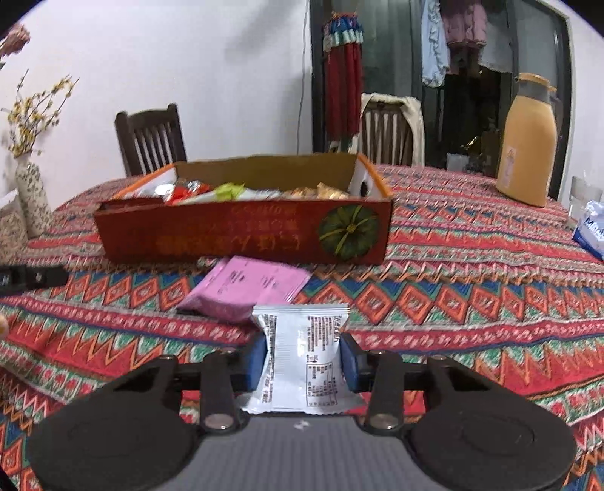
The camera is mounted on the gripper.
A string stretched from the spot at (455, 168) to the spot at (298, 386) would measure 152.7 in.
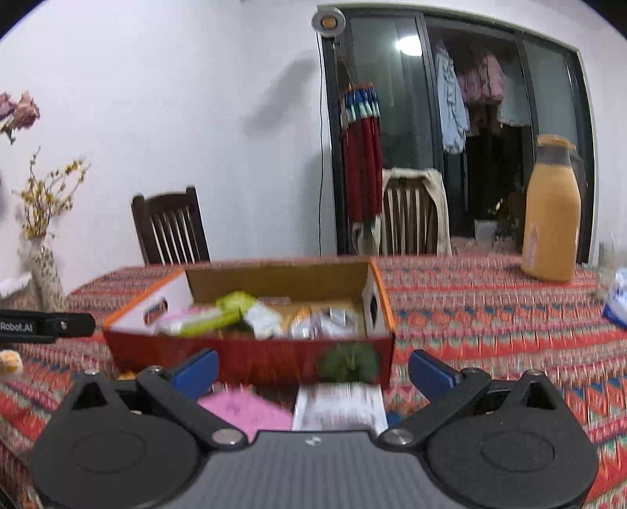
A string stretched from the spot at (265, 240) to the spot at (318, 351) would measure 72.5 in.
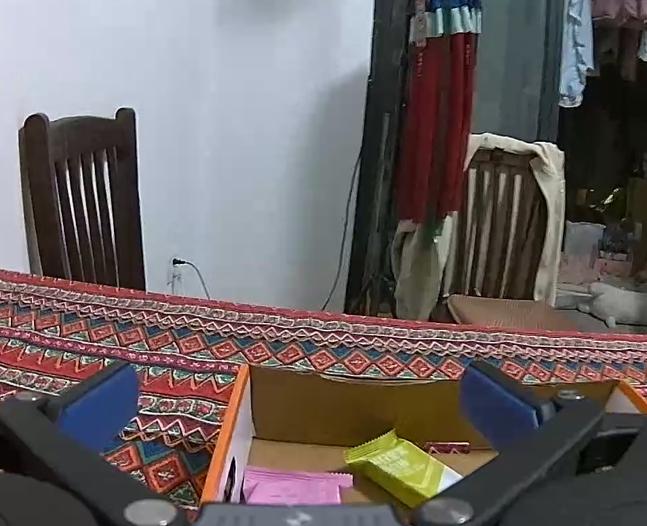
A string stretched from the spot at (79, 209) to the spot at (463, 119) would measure 41.9 in.
